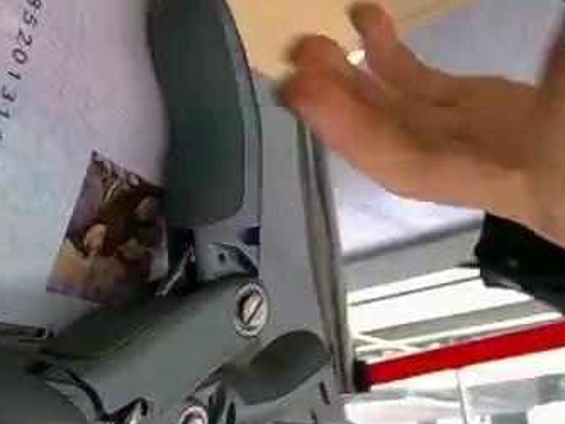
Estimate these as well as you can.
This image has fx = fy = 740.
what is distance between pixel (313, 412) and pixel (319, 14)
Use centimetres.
85 cm
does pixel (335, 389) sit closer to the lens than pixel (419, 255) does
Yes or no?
yes
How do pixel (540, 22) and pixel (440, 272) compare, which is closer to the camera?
pixel (540, 22)
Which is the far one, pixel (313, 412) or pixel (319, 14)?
pixel (313, 412)
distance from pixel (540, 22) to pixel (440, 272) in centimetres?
171 cm
